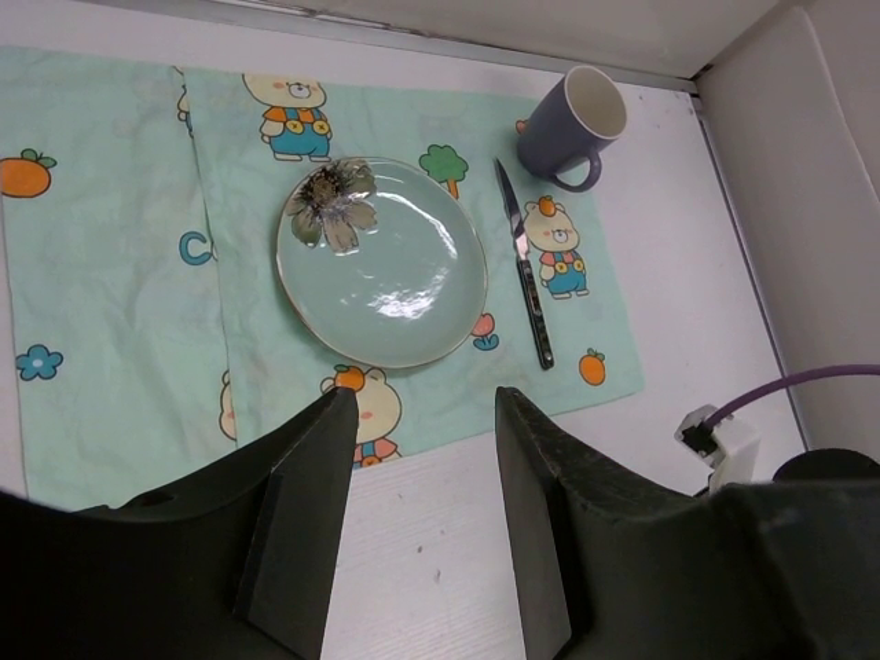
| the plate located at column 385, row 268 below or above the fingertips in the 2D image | above |
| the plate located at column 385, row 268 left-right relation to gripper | left |
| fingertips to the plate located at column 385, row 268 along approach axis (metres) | 0.275 |
